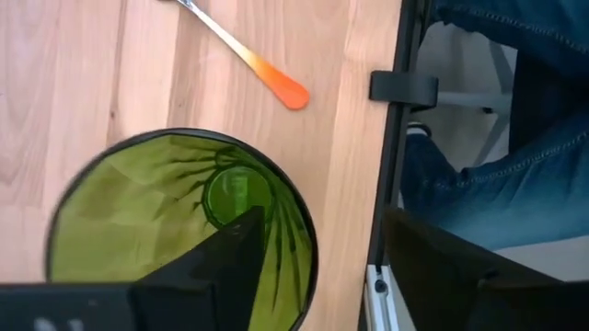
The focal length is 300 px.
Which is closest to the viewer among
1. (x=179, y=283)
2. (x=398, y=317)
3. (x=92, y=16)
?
(x=179, y=283)

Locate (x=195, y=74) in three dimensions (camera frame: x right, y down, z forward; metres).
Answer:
(-0.089, -0.082, 0.261)

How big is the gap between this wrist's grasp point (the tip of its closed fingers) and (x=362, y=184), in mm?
177

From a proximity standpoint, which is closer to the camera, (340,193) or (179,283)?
(179,283)

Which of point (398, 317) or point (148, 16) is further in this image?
point (398, 317)

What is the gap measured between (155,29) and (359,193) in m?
0.232

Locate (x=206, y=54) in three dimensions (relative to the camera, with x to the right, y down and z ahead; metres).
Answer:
(-0.079, -0.100, 0.260)

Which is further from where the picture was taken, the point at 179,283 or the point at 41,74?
the point at 41,74

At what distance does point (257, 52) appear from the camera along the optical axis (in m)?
0.262

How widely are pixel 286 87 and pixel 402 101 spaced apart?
0.348ft

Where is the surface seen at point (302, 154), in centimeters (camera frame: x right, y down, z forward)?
(0.5, -1.2, 27.3)

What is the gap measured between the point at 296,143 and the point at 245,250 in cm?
20.1

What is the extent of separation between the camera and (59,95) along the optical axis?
257 mm

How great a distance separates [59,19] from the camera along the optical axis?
25.2cm

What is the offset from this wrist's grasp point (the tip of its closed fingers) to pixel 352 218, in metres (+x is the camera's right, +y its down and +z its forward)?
(0.042, 0.028, 0.171)

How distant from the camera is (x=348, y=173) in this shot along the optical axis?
0.277 metres

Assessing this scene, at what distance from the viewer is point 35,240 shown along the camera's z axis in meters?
0.266

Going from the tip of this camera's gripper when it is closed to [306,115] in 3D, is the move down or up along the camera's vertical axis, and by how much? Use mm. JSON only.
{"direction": "up", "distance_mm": 67}

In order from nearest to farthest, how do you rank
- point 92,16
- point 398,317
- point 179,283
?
point 179,283, point 92,16, point 398,317

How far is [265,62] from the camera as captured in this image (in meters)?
0.262

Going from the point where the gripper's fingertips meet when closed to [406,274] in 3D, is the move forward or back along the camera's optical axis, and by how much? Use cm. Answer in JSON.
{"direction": "back", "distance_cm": 2.2}

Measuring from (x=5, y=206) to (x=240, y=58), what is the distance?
0.809 feet

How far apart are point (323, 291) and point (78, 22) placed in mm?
324

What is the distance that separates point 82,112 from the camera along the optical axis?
0.259 metres

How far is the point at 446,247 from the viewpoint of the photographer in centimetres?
7.1

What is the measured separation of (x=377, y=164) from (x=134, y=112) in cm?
22.4

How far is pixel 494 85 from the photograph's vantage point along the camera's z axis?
857 mm
